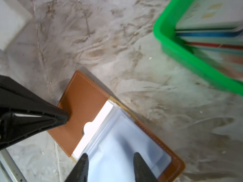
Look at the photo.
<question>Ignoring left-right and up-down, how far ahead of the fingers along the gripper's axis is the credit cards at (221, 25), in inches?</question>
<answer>1.3 inches</answer>
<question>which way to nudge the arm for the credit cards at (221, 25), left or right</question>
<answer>Right</answer>
